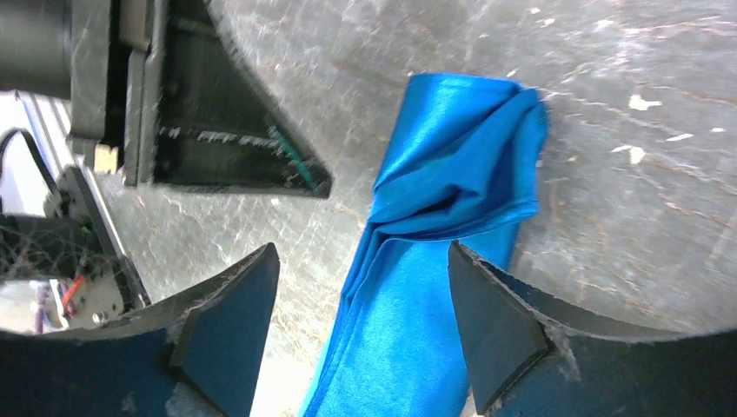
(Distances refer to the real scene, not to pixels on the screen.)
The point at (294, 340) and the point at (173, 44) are nineteen centimetres apart.
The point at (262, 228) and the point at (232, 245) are three centimetres apart.
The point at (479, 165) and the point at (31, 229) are thirty-nine centimetres apart.
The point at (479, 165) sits sixteen centimetres from the camera.
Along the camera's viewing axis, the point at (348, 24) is twenty-six centimetres out.
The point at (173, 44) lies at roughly thirteen centimetres from the camera.
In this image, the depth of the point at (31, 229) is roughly thirty-four centimetres.
